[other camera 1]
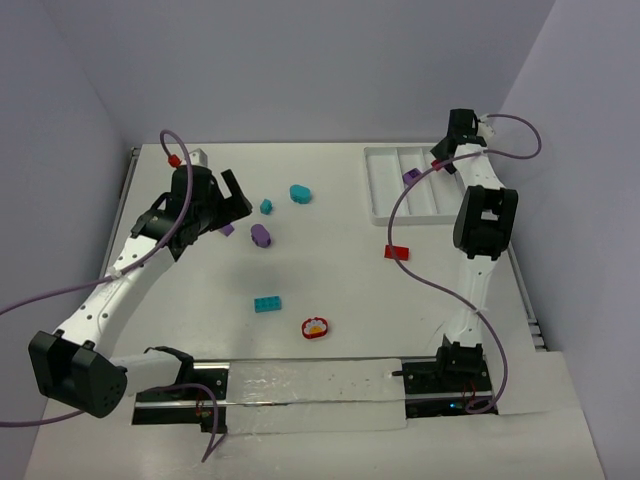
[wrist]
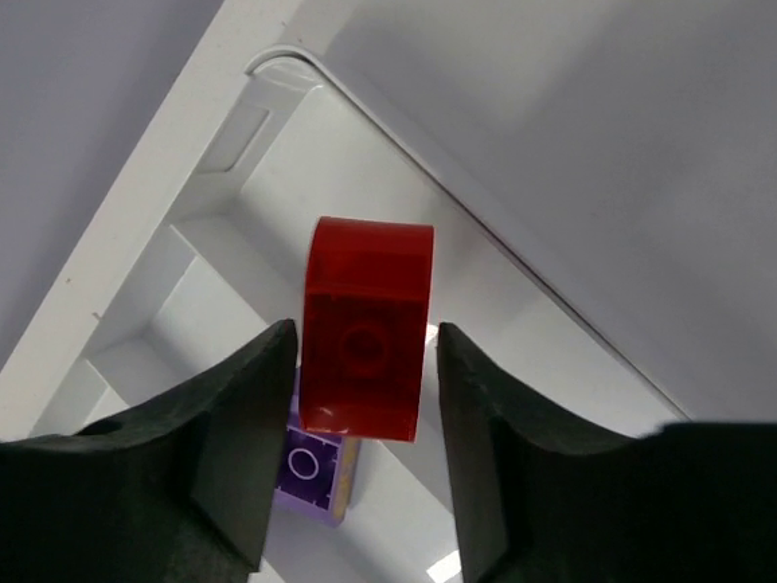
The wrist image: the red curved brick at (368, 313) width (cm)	3
